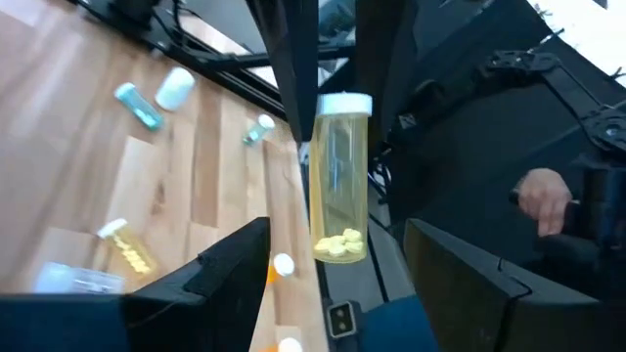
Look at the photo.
Prompt: Give the up/down error between the gripper's forward axis and the pale yellow bottle seen at (337, 153), measured in the wrist camera view. Use centimetres. No need to be exact.
Response: Up: 2 cm.

Prompt: Would moving the gripper 5 cm in its pointing direction leave it still before the pale yellow bottle seen at (337, 153)?
Response: No.

